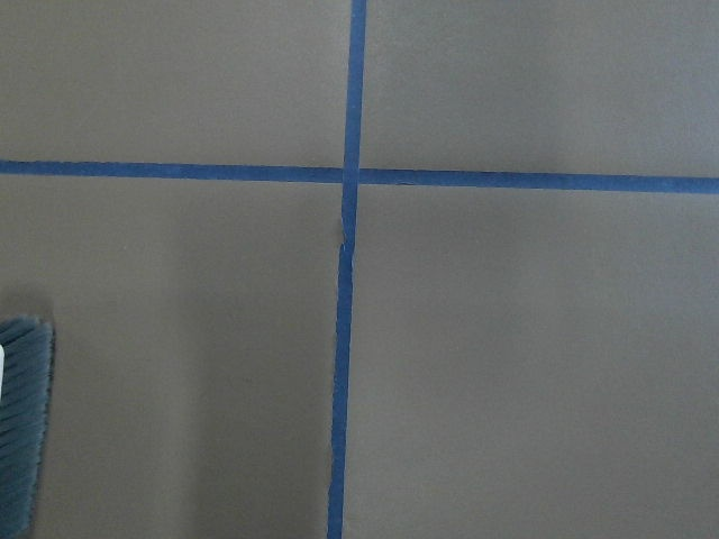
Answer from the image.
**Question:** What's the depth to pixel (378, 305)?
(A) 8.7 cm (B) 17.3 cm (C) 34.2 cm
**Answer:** C

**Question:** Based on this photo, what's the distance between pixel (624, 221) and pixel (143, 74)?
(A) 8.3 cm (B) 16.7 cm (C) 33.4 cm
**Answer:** C

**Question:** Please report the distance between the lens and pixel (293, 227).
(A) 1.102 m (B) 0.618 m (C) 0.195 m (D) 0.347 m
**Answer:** D

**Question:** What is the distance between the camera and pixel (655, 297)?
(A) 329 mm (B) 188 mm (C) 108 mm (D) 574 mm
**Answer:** A

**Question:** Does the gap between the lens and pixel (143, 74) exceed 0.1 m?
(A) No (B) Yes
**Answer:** B

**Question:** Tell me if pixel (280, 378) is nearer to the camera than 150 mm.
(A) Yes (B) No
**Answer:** B

